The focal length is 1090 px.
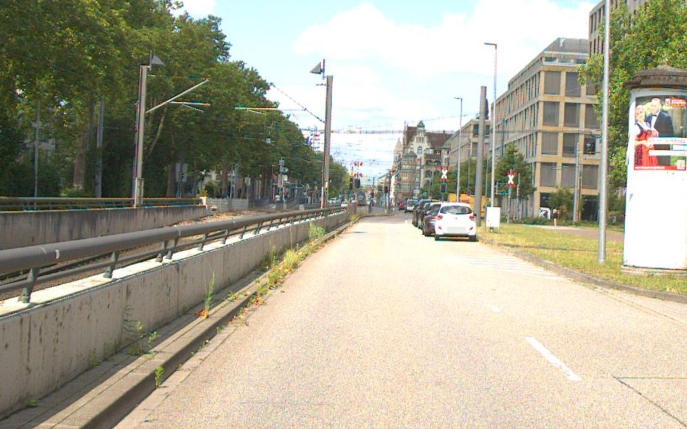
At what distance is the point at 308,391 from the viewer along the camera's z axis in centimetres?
936

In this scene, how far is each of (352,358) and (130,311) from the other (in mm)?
2352

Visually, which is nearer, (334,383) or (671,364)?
(334,383)

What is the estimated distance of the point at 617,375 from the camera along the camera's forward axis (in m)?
10.2

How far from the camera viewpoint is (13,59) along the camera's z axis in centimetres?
5952

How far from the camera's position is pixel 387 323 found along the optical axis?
1447cm

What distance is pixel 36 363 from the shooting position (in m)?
7.37

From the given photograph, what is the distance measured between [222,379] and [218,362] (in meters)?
0.85

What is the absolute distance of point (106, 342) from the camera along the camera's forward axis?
9302 millimetres

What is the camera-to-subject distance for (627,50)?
69.6 metres

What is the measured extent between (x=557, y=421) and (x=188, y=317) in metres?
6.29

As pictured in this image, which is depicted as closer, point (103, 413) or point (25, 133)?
point (103, 413)

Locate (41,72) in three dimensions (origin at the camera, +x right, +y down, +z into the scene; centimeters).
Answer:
(-1617, -725, 5971)

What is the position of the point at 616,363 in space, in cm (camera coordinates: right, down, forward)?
(280, 145, 1105)

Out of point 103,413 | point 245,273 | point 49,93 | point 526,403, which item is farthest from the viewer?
point 49,93

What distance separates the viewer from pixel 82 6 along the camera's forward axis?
53.9m

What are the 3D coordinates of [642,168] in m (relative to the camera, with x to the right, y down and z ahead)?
(6.16, -0.89, 22.20)

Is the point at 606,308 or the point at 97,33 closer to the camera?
the point at 606,308

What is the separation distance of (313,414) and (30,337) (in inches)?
84.8

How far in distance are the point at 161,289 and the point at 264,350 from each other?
1245 mm

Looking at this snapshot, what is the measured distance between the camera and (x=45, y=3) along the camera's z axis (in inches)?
2094

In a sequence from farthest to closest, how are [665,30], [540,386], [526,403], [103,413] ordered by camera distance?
1. [665,30]
2. [540,386]
3. [526,403]
4. [103,413]

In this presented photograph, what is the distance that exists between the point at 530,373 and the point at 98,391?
4134mm
